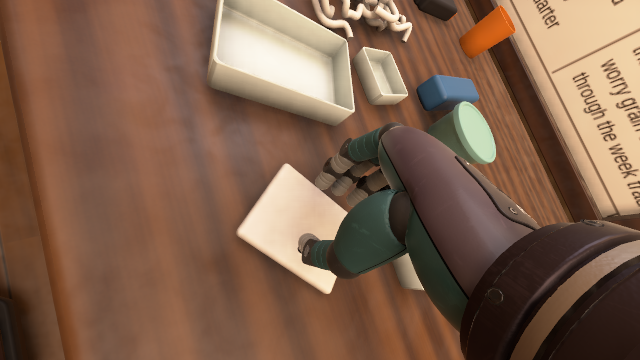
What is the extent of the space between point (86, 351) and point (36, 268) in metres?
0.78

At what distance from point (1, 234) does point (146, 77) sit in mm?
805

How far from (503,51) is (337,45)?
2.984 feet

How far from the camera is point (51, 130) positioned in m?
0.15

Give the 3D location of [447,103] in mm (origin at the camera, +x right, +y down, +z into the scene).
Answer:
(218, -131, 408)

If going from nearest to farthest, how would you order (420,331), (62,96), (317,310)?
(62,96) < (317,310) < (420,331)

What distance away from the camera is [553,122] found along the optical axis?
81.9cm

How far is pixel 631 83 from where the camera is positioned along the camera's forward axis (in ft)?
2.29

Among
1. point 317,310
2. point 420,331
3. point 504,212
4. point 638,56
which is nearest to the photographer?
point 504,212

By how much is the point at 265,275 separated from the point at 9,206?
0.87 metres

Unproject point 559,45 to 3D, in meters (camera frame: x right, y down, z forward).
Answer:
(0.795, -0.446, 0.791)

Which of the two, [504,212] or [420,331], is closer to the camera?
[504,212]

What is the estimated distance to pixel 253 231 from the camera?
0.19 meters

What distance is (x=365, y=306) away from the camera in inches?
9.33

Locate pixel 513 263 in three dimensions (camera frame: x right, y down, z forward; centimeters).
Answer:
(4.6, 2.0, 5.7)

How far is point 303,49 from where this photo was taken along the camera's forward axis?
0.964 feet

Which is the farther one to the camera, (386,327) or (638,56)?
(638,56)

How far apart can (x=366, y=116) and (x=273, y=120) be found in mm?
143

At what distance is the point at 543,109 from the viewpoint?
0.82 metres

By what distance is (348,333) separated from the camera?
0.717 feet

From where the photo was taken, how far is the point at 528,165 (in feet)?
2.16

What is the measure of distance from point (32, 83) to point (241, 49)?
0.15m

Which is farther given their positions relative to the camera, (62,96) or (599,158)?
(599,158)
